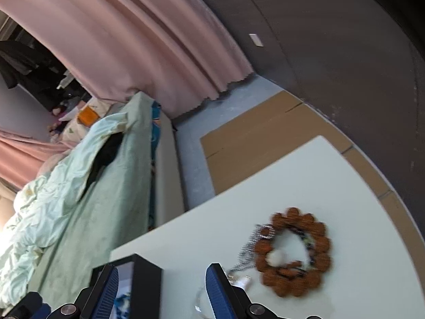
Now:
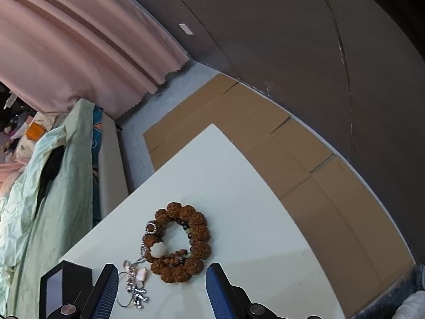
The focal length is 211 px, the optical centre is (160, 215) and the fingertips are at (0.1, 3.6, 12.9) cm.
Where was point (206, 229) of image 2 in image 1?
[329, 241]
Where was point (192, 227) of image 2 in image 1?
[314, 237]
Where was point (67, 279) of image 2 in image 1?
[138, 277]
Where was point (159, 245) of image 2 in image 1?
[278, 253]
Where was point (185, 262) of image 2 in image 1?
[306, 275]
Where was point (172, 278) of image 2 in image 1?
[288, 292]
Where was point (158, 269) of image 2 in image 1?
[274, 280]
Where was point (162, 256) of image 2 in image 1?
[278, 266]
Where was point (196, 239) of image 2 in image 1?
[320, 251]
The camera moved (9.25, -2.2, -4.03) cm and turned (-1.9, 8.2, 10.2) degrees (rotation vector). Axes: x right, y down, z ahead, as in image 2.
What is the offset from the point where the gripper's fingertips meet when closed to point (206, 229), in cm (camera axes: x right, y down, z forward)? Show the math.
Match in image 1: (329, 241)
Lens distortion: too large to triangulate
Estimated depth ≈ 21.1 cm
Right of the camera = (x - centre x) · depth / focal length = (206 - 160) · 21.1 / 211 = 4.6 cm
Down from the camera = (y - centre y) · depth / focal length = (229 - 215) · 21.1 / 211 = 1.4 cm
From the fingertips = (right, down, depth) - fingertips = (4.6, 1.4, 21.1) - (0.1, 3.6, 12.9) = (4.5, -2.2, 8.2) cm
Would closing now pinch that exact spot? no
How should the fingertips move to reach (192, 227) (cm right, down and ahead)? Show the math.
Match in image 1: (314, 237)
Lens distortion: too large to triangulate
Estimated depth ≈ 22.4 cm
Right of the camera = (x - centre x) · depth / focal length = (192 - 160) · 22.4 / 211 = 3.4 cm
Down from the camera = (y - centre y) · depth / focal length = (227 - 215) · 22.4 / 211 = 1.3 cm
From the fingertips = (right, down, depth) - fingertips = (3.4, 1.3, 22.4) - (0.1, 3.6, 12.9) = (3.3, -2.3, 9.5) cm
Would closing now pinch that exact spot? no
